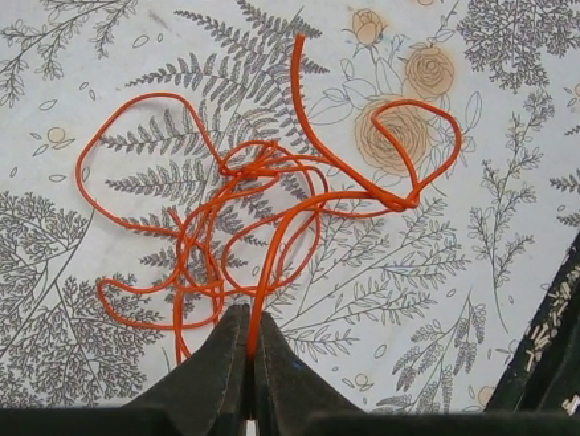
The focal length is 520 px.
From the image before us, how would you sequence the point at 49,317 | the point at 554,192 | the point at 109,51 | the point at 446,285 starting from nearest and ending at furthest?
the point at 49,317
the point at 109,51
the point at 446,285
the point at 554,192

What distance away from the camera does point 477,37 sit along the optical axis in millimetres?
288

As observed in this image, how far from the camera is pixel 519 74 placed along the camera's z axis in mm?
291

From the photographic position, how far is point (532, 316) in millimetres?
271

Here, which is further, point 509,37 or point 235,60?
point 509,37

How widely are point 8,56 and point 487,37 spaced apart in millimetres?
240

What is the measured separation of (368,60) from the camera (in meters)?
0.271

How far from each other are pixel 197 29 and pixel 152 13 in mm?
22

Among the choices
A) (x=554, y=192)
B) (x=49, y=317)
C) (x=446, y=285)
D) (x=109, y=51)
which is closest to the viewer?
(x=49, y=317)

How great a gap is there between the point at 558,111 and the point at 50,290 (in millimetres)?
274

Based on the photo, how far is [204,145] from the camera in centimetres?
24.3

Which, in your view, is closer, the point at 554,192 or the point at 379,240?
the point at 379,240

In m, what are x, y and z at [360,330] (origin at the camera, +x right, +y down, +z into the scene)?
(0.034, 0.054, 0.247)

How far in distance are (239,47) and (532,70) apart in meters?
0.160

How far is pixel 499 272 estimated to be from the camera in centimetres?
27.0

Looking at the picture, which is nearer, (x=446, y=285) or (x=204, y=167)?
(x=204, y=167)

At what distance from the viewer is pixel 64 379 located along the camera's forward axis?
212 mm

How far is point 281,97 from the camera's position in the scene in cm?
25.6

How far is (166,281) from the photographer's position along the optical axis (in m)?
0.213

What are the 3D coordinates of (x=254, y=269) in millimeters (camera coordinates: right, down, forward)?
(-16, 24, 240)

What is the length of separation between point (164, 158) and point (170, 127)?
0.048 feet

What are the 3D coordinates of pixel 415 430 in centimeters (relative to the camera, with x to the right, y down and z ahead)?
(0.8, 1.4, 3.3)

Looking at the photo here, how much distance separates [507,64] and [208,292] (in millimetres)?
200
